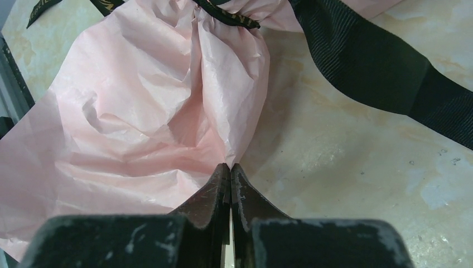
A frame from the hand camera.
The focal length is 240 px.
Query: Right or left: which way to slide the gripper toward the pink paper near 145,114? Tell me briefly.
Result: Going by the photo, left.
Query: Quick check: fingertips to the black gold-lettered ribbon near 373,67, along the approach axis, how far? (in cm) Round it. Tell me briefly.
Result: Still 4cm.
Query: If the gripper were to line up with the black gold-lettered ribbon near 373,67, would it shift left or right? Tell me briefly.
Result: Right, I think.
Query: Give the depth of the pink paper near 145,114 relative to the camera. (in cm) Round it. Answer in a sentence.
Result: It's 14cm away.
